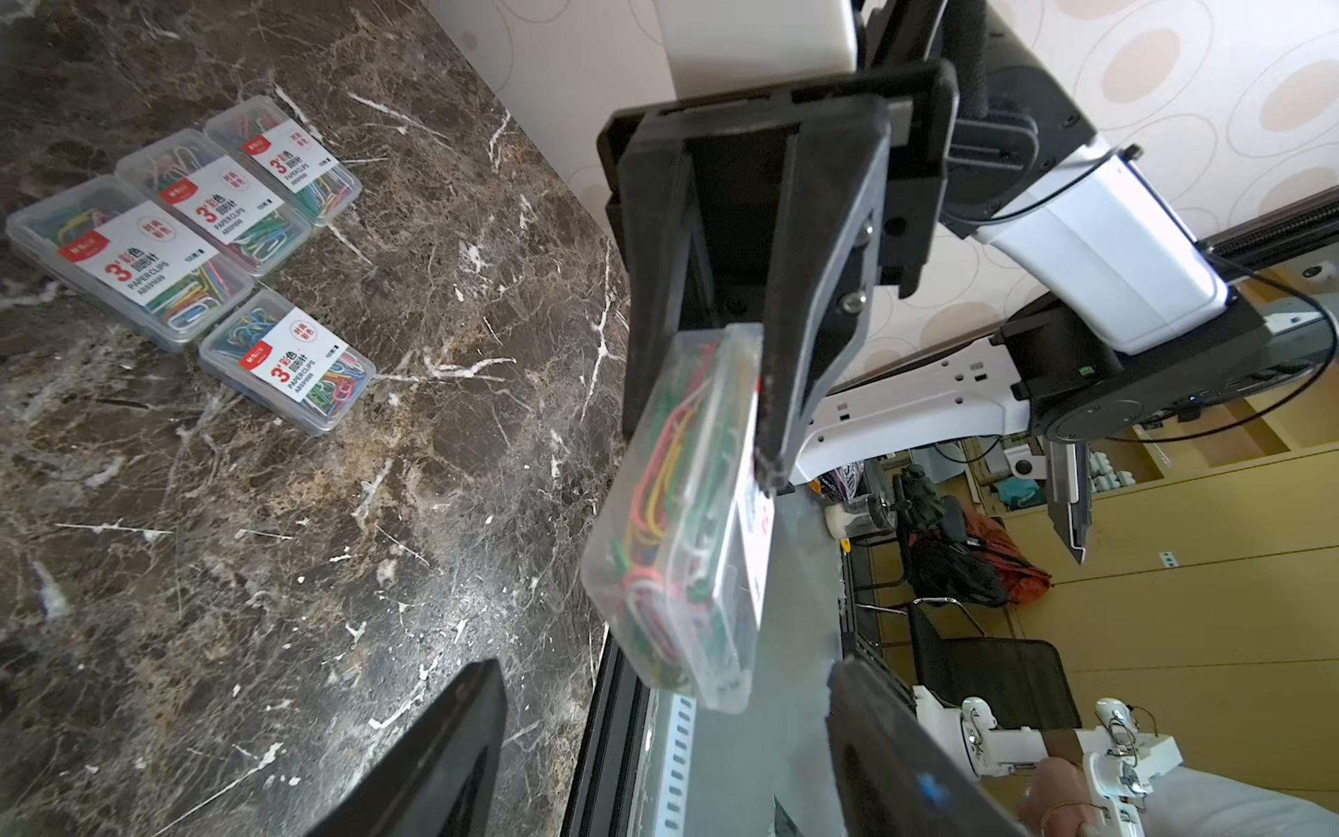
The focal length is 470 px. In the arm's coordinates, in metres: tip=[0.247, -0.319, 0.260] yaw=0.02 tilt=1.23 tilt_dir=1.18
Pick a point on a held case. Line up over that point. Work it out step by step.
Held case: pixel (673, 552)
Going straight down, the gripper lands at: (663, 683)
Gap right in the picture ~ -0.023 m (measured parallel to the ground, though from here the point appears right of the landing spot)
Gap up in the picture ~ 0.015 m
Picture right, in the arm's axes = (cos(yaw), sin(yaw)) = (cos(0.02), sin(0.02)) = (1.000, 0.020)
Picture up, in the arm's axes = (-sin(yaw), cos(yaw)) = (-0.020, 1.000)
Move = gap right * picture right + gap up * picture up = -0.023 * (1.000, 0.020) + 0.015 * (-0.020, 1.000) = (-0.023, 0.015) m
New position = tip + move = (0.247, -0.319) + (-0.023, 0.015) = (0.224, -0.304) m
Distance to move = sqrt((-0.023)**2 + 0.015**2) = 0.027 m
Lined up already (within 0.02 m)? 0.027 >= 0.02, so no
